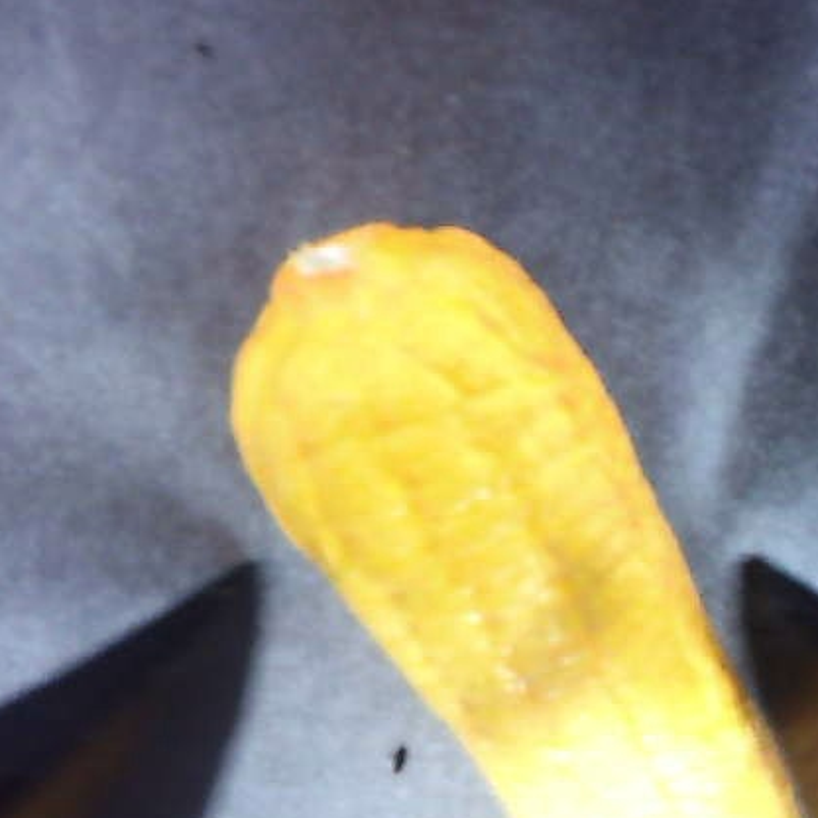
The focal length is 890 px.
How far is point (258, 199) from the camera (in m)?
0.125
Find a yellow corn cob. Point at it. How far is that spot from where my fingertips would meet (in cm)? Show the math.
Where the fingertips would meet: pixel (500, 586), depth ~ 13.3 cm
Yellow corn cob: pixel (431, 433), depth ~ 9.4 cm
Forward = object depth - fingertip depth = 9.4 - 13.3 = -3.9 cm
Right of the fingertips ~ -0.7 cm
Down from the fingertips ~ -2.4 cm
Distance = sqrt(forward**2 + right**2 + down**2) = sqrt((-3.9)**2 + (-0.7)**2 + (-2.4)**2) = 4.6 cm
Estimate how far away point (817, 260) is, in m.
0.145
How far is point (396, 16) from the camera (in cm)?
12.3
